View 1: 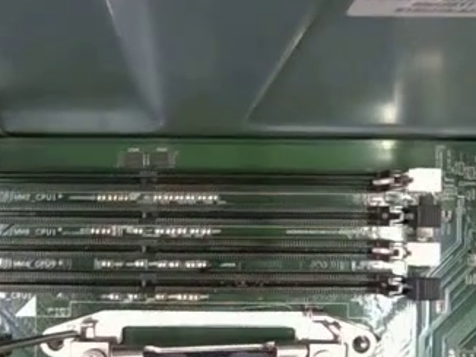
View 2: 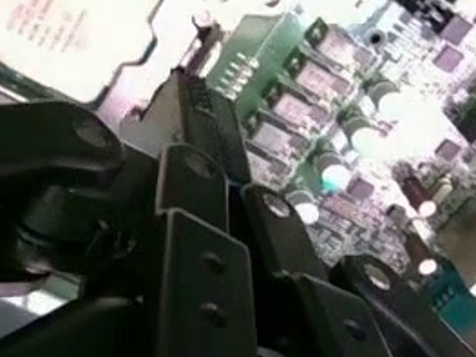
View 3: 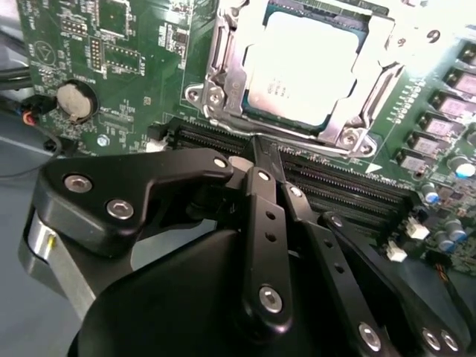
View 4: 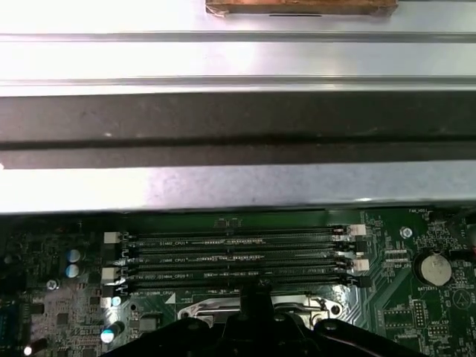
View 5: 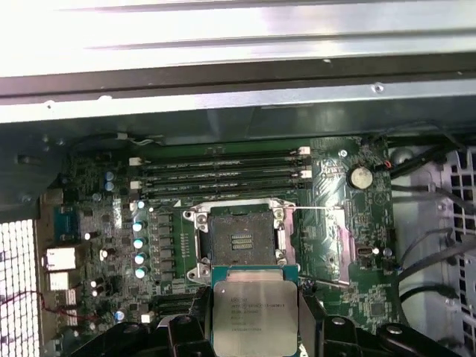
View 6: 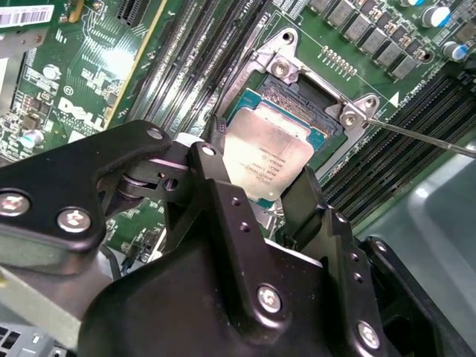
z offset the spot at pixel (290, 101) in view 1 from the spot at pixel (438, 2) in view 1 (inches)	2.5
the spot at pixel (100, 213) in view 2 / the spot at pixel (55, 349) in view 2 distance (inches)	1.4
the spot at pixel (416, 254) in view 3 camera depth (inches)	7.4
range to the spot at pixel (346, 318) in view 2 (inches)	4.0
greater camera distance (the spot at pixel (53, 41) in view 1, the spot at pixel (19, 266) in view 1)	spot at pixel (19, 266) in view 1
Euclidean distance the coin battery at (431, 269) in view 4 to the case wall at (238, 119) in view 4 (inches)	7.9
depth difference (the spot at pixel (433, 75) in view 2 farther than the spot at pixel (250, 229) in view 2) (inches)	3.6
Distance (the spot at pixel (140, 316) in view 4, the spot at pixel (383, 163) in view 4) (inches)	7.1
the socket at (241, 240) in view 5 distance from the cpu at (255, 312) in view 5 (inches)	4.7
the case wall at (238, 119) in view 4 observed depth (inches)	1.8
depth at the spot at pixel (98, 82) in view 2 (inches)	7.6
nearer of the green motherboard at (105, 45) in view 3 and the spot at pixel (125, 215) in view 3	spot at pixel (125, 215) in view 3
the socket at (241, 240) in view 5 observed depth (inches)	10.5
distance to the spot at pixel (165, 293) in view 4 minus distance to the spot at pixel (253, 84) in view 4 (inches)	-2.2
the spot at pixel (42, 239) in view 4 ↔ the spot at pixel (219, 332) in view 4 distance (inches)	5.8
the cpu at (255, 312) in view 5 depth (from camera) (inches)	5.8
